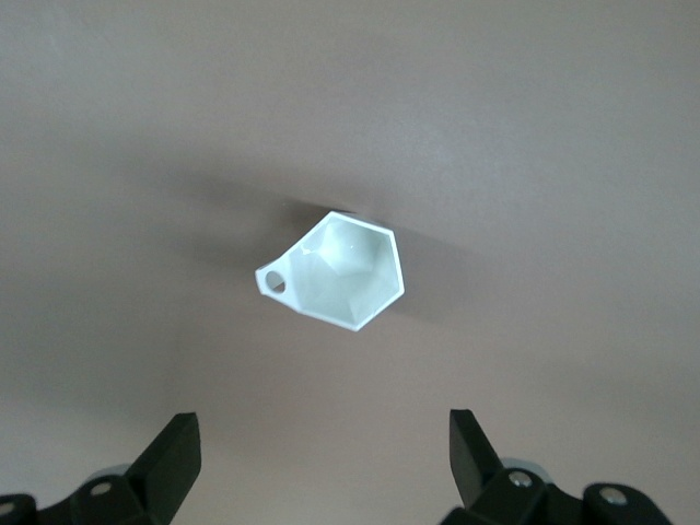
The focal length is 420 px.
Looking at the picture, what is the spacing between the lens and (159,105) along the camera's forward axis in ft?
1.19

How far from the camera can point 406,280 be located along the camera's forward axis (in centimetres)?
38.4

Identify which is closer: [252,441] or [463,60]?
[463,60]

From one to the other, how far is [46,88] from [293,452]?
405 millimetres

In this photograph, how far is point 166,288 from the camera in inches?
15.62

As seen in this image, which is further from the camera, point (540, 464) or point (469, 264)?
point (540, 464)

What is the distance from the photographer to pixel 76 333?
41.1cm

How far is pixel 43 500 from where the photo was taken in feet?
1.49

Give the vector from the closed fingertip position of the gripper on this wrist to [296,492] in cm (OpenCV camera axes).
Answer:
(-4.7, 17.8, 27.4)

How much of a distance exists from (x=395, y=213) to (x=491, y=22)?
6.70 inches

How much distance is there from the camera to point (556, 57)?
338 millimetres

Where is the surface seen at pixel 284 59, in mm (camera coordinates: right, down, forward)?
(-56, -170, 349)

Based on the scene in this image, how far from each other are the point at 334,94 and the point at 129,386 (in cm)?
34.3

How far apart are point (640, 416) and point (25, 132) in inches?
24.55

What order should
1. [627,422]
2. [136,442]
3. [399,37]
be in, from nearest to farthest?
1. [399,37]
2. [627,422]
3. [136,442]

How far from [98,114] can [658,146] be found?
47.7 cm

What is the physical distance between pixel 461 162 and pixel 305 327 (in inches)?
8.02

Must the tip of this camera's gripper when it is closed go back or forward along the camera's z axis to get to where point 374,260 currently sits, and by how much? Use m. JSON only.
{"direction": "forward", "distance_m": 0.211}

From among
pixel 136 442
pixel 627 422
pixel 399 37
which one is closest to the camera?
pixel 399 37

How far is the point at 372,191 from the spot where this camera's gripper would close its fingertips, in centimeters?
24.1

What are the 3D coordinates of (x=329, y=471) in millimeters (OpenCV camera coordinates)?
(-24, 212, 430)

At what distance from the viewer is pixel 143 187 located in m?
0.38

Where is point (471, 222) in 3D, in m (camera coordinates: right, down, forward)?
(0.104, -0.036, 0.370)

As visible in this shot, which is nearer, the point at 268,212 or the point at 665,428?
the point at 268,212

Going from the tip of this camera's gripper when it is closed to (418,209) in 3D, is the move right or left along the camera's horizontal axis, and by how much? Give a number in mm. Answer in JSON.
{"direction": "right", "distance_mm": 68}

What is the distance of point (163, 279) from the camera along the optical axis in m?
0.40

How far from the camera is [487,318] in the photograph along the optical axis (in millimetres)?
388
